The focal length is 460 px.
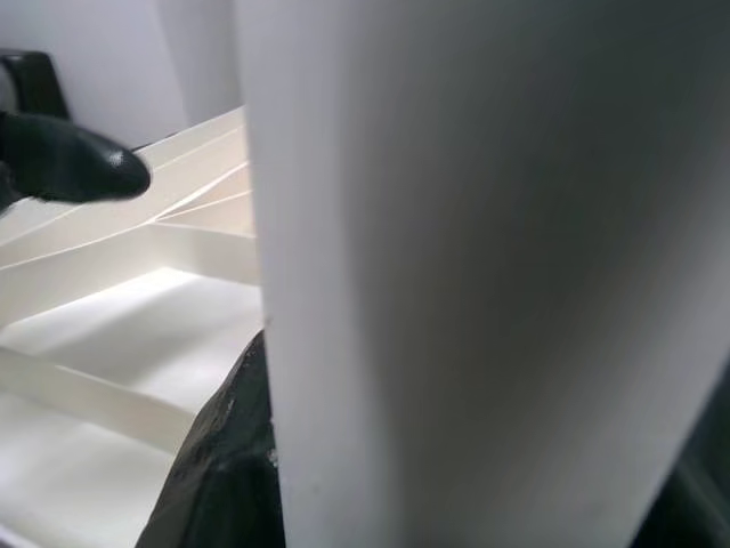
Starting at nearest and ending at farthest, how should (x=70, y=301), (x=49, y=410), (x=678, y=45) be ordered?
(x=678, y=45), (x=49, y=410), (x=70, y=301)

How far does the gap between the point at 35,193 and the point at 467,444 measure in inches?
6.49

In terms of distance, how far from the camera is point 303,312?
4.9 centimetres

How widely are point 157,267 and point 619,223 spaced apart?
0.31 metres

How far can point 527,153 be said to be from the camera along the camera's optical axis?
4.1cm

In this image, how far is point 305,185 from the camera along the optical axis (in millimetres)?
45

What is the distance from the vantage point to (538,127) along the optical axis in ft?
0.13

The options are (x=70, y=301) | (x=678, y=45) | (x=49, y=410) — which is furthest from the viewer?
(x=70, y=301)

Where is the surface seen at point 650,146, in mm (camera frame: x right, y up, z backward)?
(24, 10, -39)

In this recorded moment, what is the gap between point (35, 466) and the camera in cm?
16.0

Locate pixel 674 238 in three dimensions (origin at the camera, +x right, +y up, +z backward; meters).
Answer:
(0.028, 0.003, -0.042)

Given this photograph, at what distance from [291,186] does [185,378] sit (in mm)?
178

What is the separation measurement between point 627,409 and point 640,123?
0.094 ft

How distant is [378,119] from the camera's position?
4.1cm

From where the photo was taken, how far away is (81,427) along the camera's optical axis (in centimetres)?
17.7

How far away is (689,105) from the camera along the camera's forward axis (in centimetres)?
3.9

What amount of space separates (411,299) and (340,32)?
0.081ft

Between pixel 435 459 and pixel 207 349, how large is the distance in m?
0.19

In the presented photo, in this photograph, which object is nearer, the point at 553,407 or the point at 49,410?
the point at 553,407

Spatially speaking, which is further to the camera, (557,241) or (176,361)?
(176,361)

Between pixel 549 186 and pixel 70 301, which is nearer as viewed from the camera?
pixel 549 186

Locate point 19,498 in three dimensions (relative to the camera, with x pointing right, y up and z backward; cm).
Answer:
(-11.2, -7.5, -15.0)

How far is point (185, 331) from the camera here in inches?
9.35
